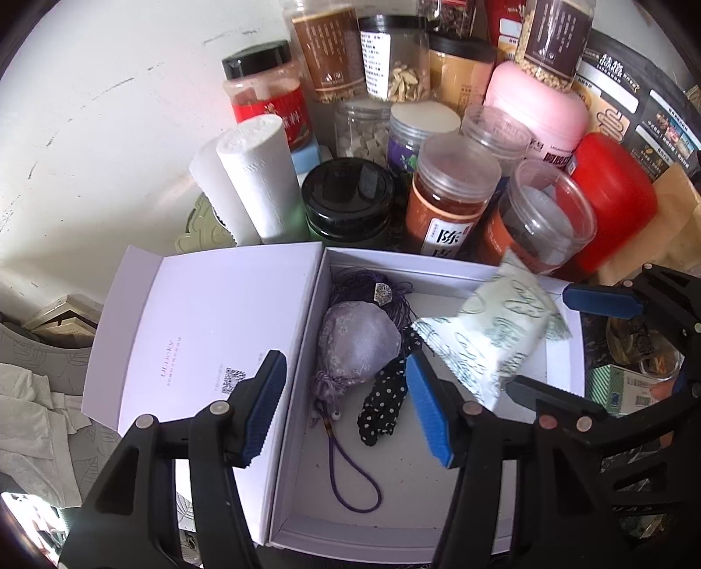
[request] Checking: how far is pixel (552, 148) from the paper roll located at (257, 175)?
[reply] 28.1 centimeters
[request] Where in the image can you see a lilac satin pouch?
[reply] (356, 346)
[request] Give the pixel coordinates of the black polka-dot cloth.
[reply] (386, 402)
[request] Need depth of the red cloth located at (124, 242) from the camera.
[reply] This image doesn't seem to have a red cloth in it.
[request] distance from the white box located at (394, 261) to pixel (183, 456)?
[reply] 20.7 centimeters
